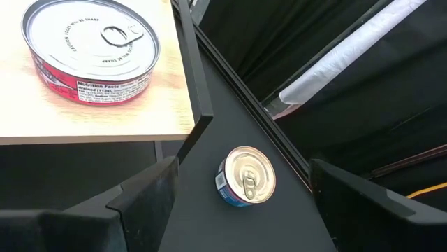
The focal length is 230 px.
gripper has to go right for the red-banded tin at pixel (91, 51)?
Nope
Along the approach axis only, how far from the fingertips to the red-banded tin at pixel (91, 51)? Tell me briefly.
69mm along the approach axis.
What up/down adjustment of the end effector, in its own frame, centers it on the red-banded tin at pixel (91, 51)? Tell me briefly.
Jog 50mm up.
